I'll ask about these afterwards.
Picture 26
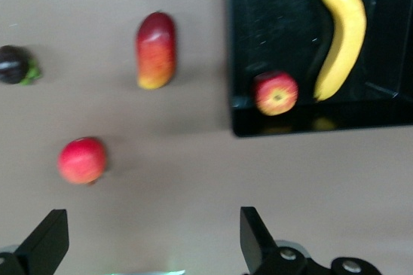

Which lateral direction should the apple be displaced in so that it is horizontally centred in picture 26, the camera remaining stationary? left
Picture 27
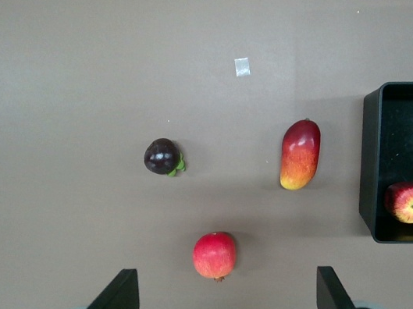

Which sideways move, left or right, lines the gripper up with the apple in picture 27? right
